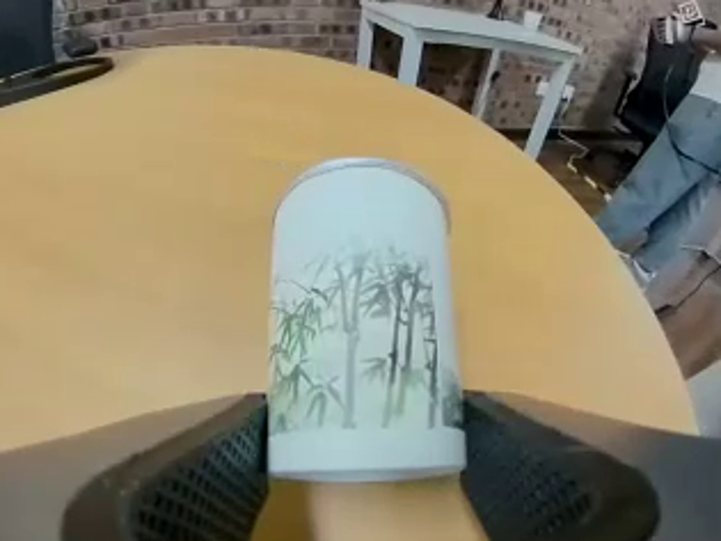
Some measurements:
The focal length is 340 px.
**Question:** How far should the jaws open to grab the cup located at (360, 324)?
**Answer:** 4.9 centimeters.

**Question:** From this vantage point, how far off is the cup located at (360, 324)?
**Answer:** 8.0 centimeters.

